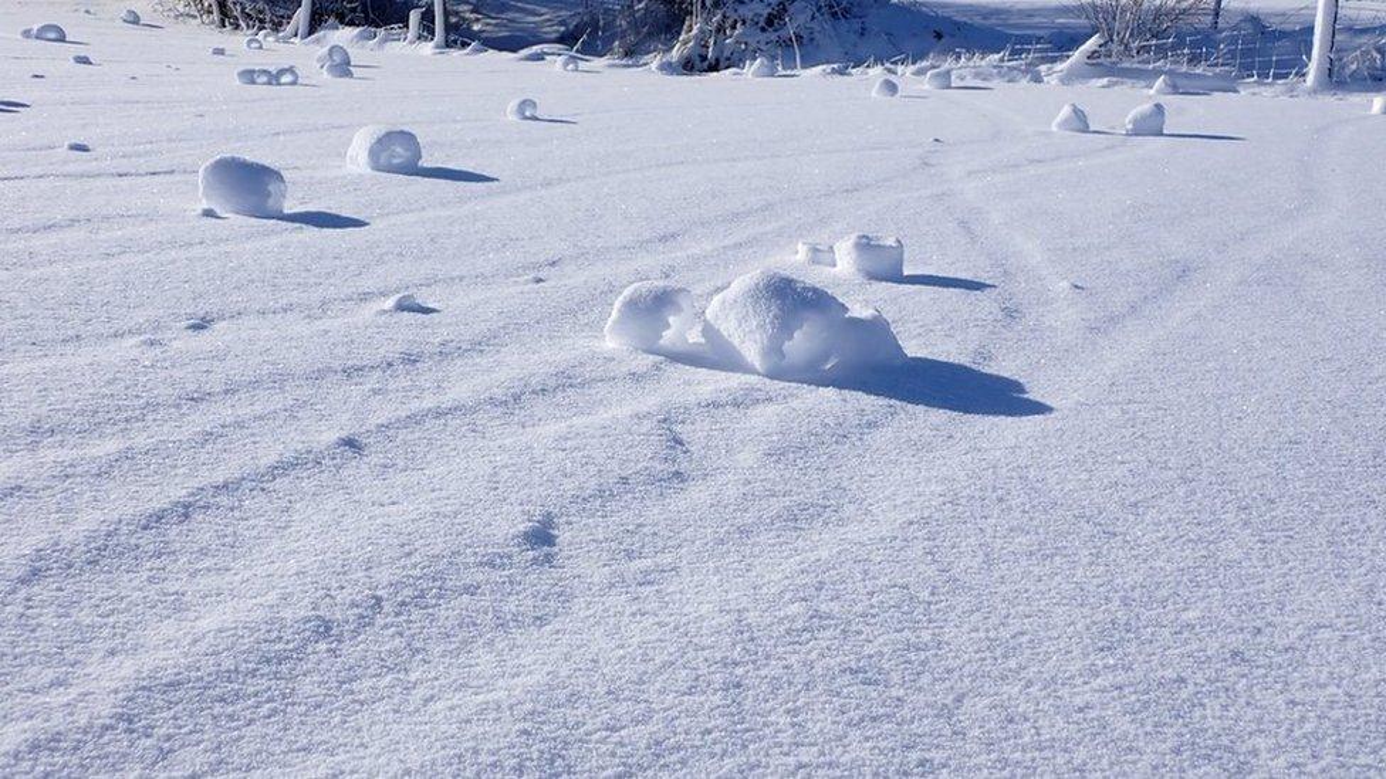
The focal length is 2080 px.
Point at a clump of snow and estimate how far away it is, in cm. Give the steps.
Pixel: (794, 328)
Edges: (707, 314), (903, 351)
Size in the image = sqrt((903 - 707)^2 + (351 - 314)^2) = 199 px
True size: about 45.0 cm
Depth = focal length * true size / size in the image = 2080 * 45.0 / 199 = 470.4 cm
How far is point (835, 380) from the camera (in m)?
4.690
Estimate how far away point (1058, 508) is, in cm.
398.3
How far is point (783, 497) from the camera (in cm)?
402.0
